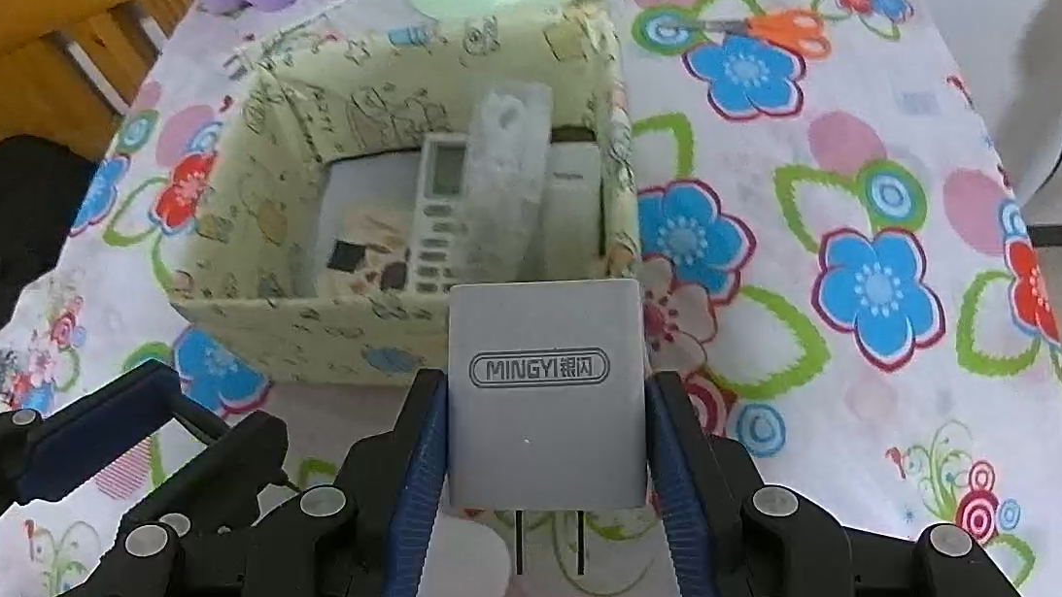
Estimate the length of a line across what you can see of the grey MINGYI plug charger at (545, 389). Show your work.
Actual size ≈ 4.5 cm
Endpoints: (545, 281), (547, 510)
Size in the image = √((547 - 545)² + (510 - 281)²) = 229 px
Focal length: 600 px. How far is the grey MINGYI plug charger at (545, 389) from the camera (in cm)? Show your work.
Distance from the camera = focal length · actual size / size in the image = 600 · 4.5 / 229 = 11.8 cm
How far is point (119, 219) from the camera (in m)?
0.386
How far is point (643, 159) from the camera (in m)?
0.351
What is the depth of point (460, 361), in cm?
11.5
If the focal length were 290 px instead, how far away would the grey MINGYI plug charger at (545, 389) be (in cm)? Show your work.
Distance from the camera = focal length · actual size / size in the image = 290 · 4.5 / 229 = 5.7 cm
